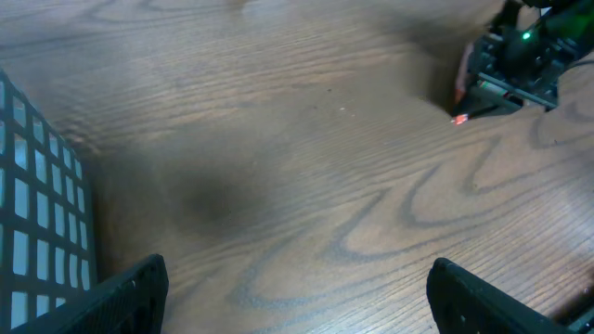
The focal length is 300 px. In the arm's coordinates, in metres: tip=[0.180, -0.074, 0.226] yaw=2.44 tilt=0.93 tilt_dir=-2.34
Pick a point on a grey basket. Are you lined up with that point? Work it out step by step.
Grey basket: at (48, 270)
Where the gripper would land, going straight down: (277, 305)
Gap right in the image ~ -0.156 m
Gap up in the image ~ 0.015 m
Image right, in the arm's axes = (cos(yaw), sin(yaw)) = (cos(2.44), sin(2.44)) = (-0.764, 0.645)
Image up, in the arm's axes = (-sin(yaw), cos(yaw)) = (-0.645, -0.764)
Move = gap right * image right + gap up * image up = -0.156 * (-0.764, 0.645) + 0.015 * (-0.645, -0.764) = (0.110, -0.112) m
Target = tip + move = (0.180, -0.074) + (0.110, -0.112) = (0.290, -0.186) m
Distance to move = sqrt(0.110**2 + (-0.112)**2) = 0.157 m
Lined up (within 0.02 m)? 0.157 >= 0.02, so no
